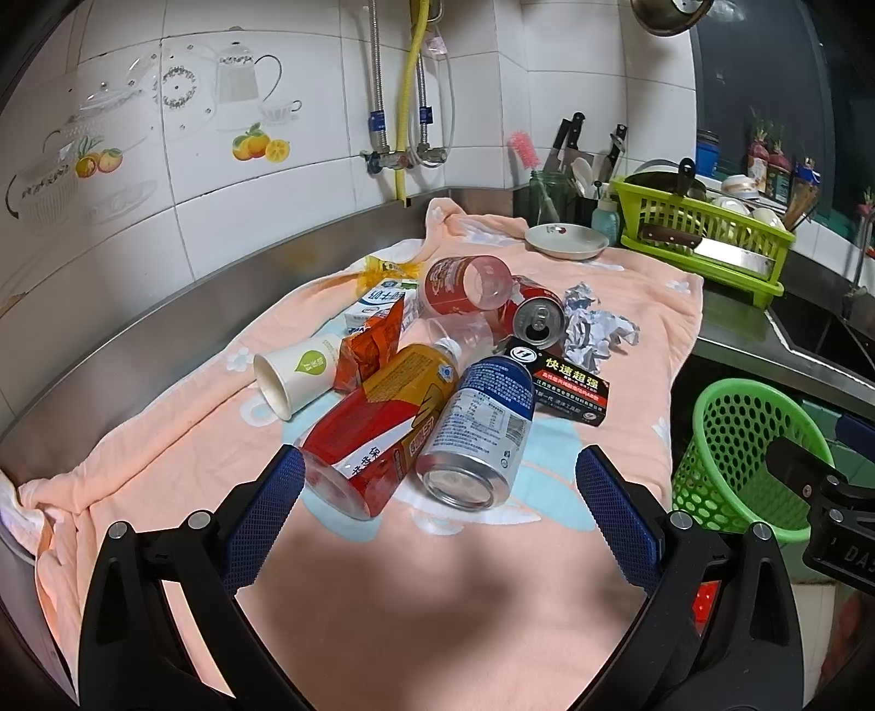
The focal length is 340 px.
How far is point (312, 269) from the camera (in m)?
0.498
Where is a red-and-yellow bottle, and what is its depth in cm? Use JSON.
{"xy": [377, 432], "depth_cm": 20.9}
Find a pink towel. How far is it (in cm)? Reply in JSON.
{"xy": [382, 573], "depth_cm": 18.3}
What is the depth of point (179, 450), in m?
0.264
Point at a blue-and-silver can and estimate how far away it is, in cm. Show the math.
Location: (482, 425)
Endpoints: (441, 415), (523, 452)
Size in the image = √((523 - 441)² + (452 - 415)²) = 90 px
True size ≈ 6.0 cm
Distance = focal length × true size / size in the image = 340 × 6.0 / 90 = 22.7 cm
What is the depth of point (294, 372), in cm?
27.9
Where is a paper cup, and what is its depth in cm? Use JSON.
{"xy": [292, 374], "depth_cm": 27.7}
